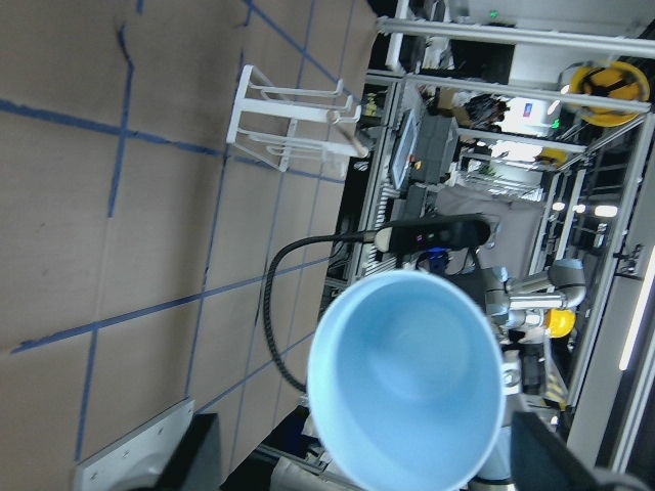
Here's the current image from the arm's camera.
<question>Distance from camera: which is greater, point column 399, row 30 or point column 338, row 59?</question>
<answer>point column 399, row 30</answer>
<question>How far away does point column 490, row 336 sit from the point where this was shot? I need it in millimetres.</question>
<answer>193</answer>
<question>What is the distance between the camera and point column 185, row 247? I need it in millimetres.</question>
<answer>736</answer>
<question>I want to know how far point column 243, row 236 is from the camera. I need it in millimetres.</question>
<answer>907</answer>
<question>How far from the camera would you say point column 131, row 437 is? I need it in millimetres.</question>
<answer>705</answer>
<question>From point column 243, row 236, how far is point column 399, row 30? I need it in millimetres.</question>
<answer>840</answer>
